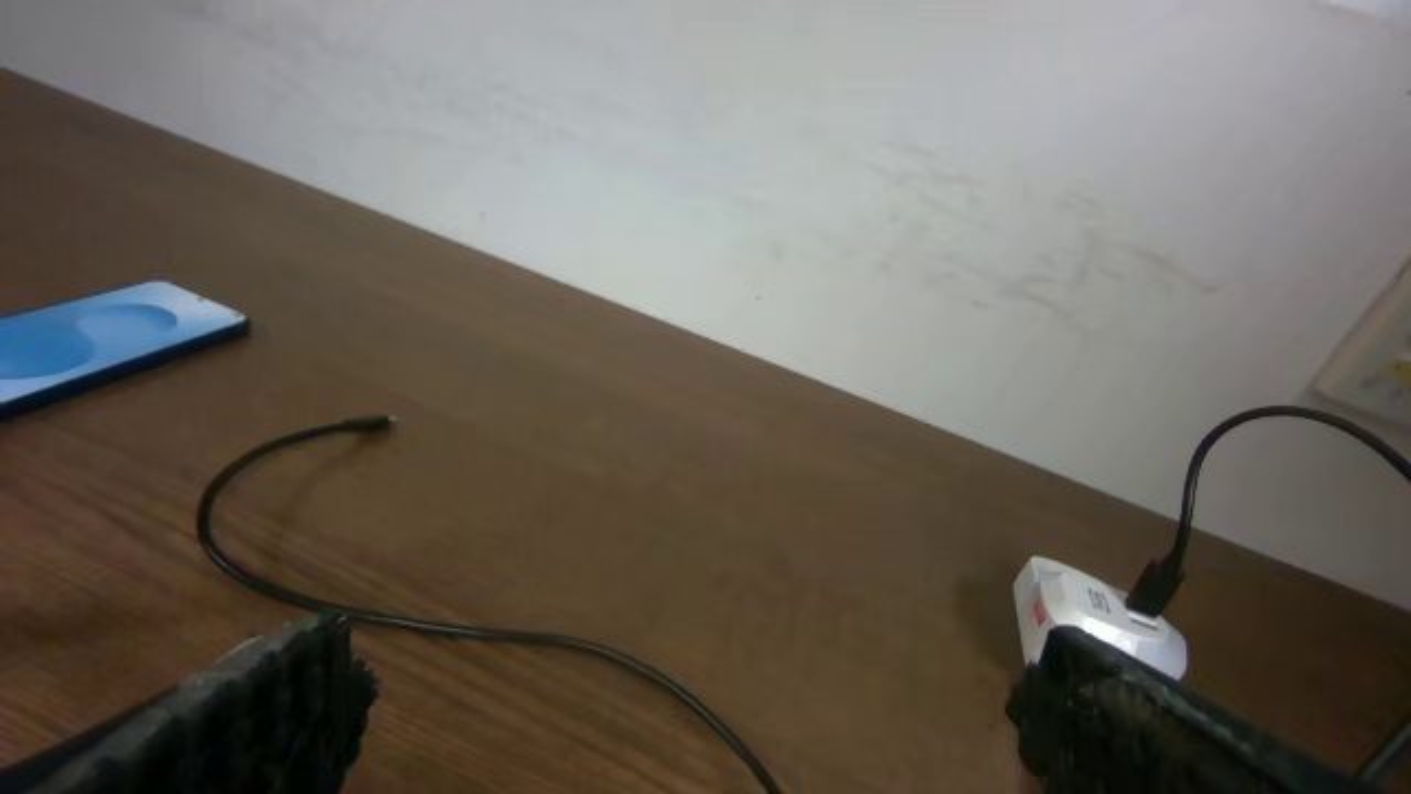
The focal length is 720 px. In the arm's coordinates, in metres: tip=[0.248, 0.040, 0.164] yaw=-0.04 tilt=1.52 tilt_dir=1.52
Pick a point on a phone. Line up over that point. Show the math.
Phone: at (76, 342)
Spot straight below the gripper: below the picture
Gap right in the picture: about -0.303 m
Gap up in the picture: about 0.277 m
Picture right, in the arm's axes = (cos(yaw), sin(yaw)) = (cos(-0.04), sin(-0.04)) = (0.999, -0.040)
Picture up, in the arm's axes = (-sin(yaw), cos(yaw)) = (0.040, 0.999)
Move = gap right * picture right + gap up * picture up = -0.303 * (0.999, -0.040) + 0.277 * (0.040, 0.999) = (-0.292, 0.289) m
Target = tip + move = (0.248, 0.040) + (-0.292, 0.289) = (-0.044, 0.329) m
Distance to move = sqrt((-0.292)^2 + 0.289^2) = 0.411 m
Lined up before the move (within 0.02 m)? 0.411 >= 0.02, so no
